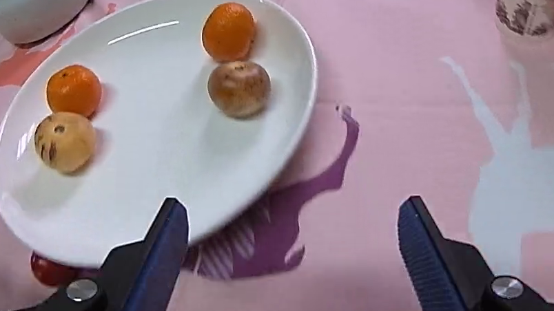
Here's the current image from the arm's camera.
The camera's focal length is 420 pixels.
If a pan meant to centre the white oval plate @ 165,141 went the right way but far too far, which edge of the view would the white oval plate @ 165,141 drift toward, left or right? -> right
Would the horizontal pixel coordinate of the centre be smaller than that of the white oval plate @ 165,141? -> no
